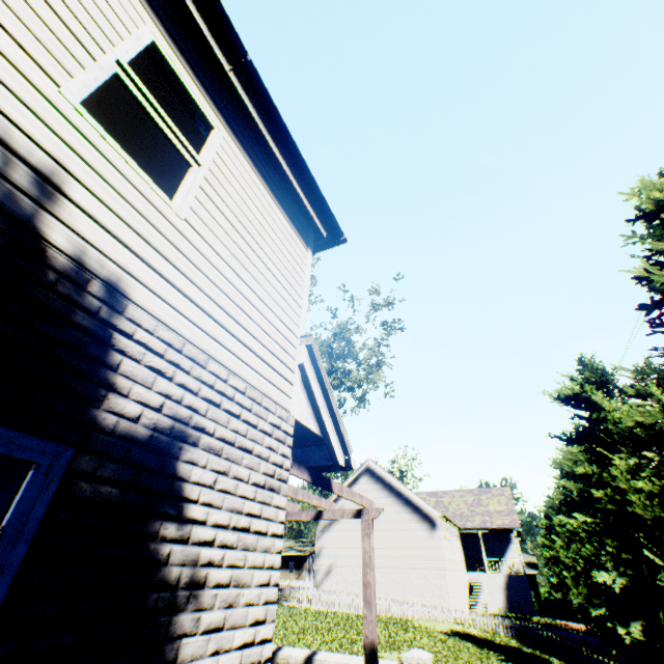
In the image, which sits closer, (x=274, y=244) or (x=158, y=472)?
(x=158, y=472)

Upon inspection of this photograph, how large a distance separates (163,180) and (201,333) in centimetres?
345

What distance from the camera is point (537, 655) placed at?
624 inches

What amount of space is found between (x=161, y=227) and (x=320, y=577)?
30846 mm

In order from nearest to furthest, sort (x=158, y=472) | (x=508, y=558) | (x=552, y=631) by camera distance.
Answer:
(x=158, y=472)
(x=552, y=631)
(x=508, y=558)

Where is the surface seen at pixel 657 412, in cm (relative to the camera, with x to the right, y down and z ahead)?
(880, 218, 898)

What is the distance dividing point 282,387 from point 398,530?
26835 mm

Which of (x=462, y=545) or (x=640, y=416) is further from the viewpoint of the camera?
(x=462, y=545)

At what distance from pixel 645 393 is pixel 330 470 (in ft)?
34.4

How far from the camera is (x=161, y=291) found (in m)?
2.46

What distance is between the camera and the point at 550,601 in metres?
37.1

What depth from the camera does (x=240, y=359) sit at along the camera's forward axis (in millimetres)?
3111

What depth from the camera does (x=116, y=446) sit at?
6.27ft

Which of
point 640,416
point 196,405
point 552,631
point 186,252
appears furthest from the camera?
point 552,631

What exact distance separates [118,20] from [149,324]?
2.55 meters

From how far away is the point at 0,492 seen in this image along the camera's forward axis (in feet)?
5.56

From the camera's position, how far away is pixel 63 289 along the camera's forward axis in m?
1.84

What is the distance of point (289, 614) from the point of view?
19.7m

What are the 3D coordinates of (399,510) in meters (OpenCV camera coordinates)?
(5.35, 14.10, 26.16)

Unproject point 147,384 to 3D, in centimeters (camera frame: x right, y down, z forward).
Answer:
(-121, 34, 218)

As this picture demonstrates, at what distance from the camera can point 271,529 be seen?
2961mm

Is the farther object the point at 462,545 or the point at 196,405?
the point at 462,545

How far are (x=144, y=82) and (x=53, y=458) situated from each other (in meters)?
4.34
